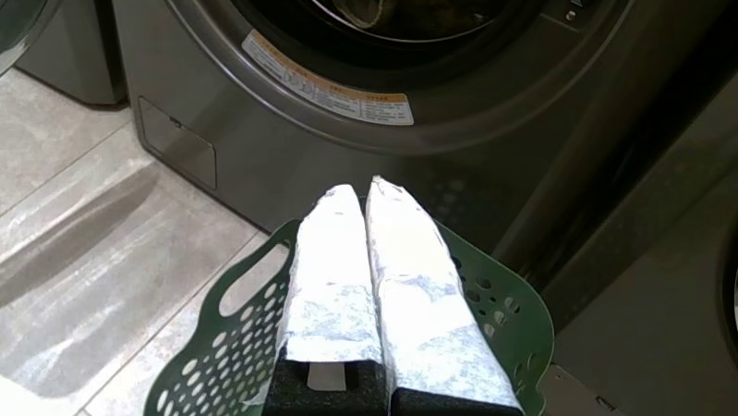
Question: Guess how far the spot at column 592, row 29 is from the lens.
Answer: Close to 21.2 inches.

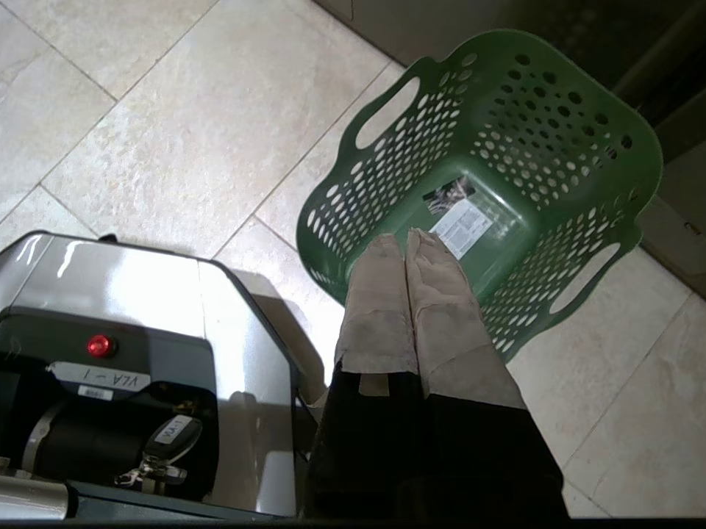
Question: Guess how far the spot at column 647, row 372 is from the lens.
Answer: Close to 31.2 inches.

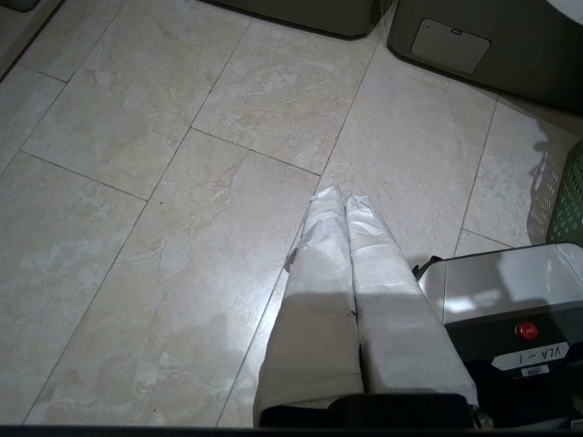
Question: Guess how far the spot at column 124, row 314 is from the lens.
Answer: Close to 32.4 inches.

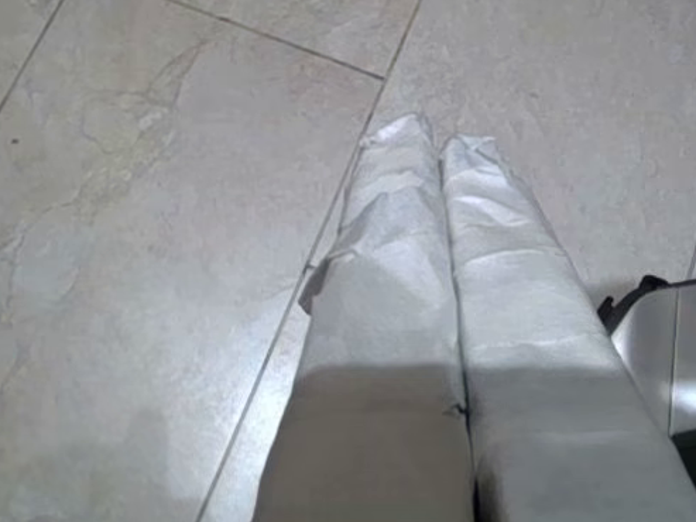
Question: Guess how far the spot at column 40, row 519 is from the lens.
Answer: Close to 31.6 inches.

